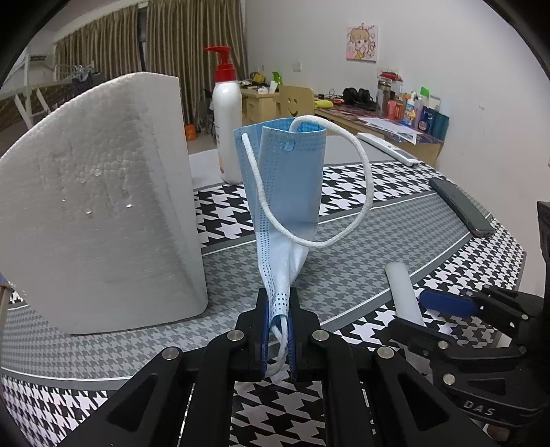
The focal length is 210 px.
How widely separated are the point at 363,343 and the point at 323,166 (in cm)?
27.9

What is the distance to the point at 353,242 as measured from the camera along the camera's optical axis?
8.01 inches

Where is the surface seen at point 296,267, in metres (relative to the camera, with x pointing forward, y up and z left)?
(0.111, -0.015, -0.011)

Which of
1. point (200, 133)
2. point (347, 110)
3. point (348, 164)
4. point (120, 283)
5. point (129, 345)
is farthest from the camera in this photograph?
point (200, 133)

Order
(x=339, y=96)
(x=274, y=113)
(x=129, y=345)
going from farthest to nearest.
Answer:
(x=274, y=113), (x=339, y=96), (x=129, y=345)

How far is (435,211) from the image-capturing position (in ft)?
0.831

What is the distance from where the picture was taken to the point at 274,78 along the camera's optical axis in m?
1.973

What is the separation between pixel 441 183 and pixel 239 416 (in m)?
0.456

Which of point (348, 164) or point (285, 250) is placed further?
point (348, 164)

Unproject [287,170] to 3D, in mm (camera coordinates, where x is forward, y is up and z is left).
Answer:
(86, 29, -5)

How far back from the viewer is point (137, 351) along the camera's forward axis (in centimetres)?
11.7

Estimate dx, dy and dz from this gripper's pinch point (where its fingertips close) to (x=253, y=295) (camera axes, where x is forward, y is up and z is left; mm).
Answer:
(29, -8, 17)

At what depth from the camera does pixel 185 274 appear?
0.111 metres

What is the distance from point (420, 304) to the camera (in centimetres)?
14.9

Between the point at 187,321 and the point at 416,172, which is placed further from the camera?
the point at 416,172

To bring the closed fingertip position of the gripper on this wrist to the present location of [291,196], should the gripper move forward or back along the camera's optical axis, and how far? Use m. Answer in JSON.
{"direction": "back", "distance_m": 0.032}

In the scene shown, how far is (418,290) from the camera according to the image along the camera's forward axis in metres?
0.160

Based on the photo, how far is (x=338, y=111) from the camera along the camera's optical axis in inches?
32.21

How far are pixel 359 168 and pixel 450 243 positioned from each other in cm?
19.9

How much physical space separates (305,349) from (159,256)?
0.079 meters

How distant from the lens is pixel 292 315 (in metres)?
0.084

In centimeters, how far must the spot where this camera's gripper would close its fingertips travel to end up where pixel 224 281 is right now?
5.7

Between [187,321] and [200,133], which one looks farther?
[200,133]

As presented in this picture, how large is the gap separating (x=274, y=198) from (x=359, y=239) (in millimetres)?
140

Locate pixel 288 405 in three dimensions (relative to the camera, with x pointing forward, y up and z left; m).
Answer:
(0.101, -0.102, -0.008)

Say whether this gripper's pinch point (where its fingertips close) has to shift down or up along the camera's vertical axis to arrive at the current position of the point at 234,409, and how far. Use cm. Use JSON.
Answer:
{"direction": "down", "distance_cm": 7.0}

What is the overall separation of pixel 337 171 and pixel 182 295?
291 millimetres
